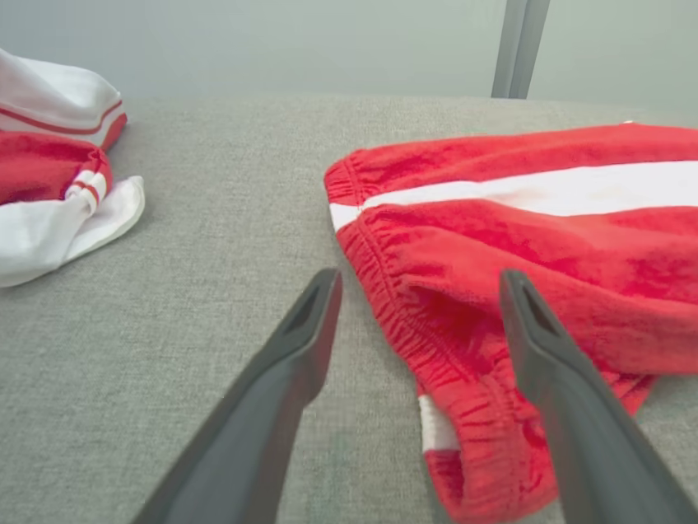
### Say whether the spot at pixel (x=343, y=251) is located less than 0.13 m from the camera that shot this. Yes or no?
No.

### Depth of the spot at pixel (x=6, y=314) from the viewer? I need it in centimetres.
~19.2 cm.

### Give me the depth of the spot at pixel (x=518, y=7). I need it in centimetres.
~55.4 cm.

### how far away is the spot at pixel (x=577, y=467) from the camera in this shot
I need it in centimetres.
~6.1 cm.

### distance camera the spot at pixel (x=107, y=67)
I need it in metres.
~0.650 m.

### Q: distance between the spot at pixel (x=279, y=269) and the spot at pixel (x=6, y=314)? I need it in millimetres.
~118 mm.

